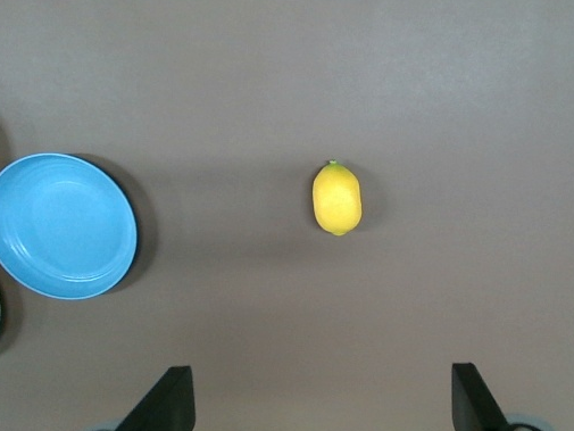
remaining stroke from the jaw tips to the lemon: 36 cm.
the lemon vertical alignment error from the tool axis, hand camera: 5 cm up.
